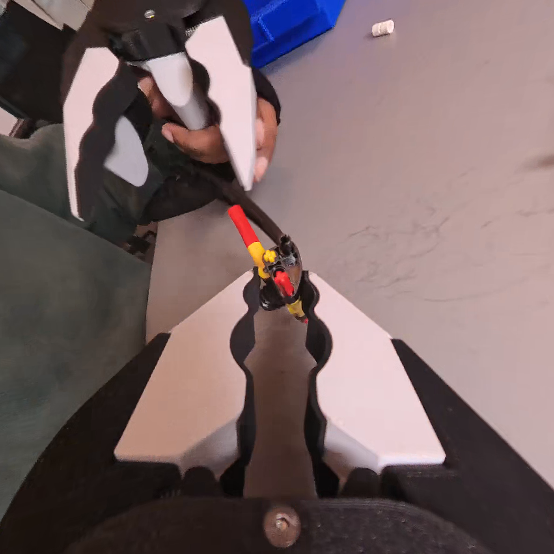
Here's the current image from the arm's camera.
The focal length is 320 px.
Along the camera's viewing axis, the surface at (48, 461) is 2.4 in out.
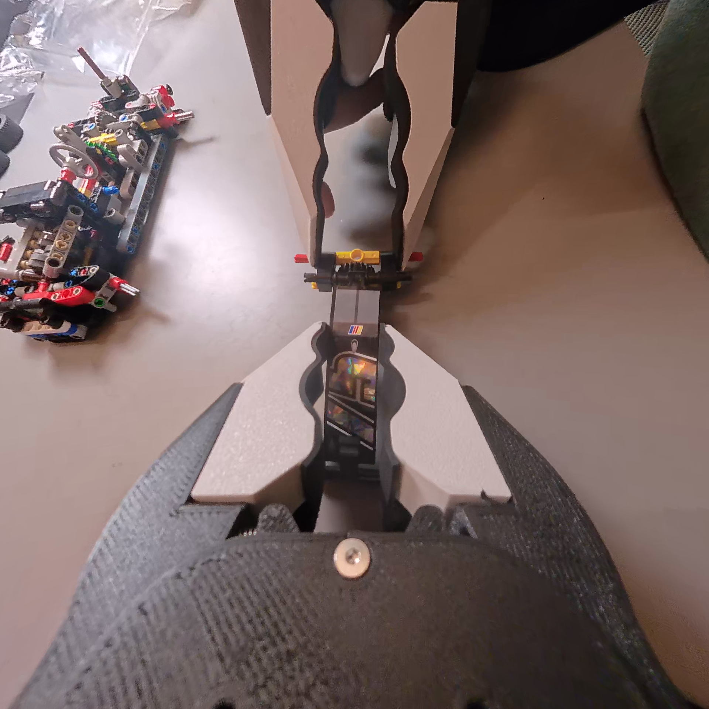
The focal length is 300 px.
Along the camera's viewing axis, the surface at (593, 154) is 6.9 in out.
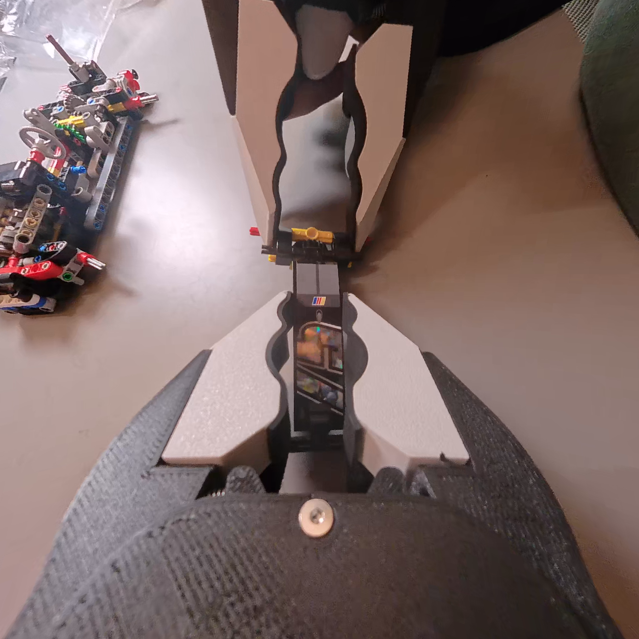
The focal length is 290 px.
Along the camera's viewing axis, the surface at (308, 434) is 5.1 in out.
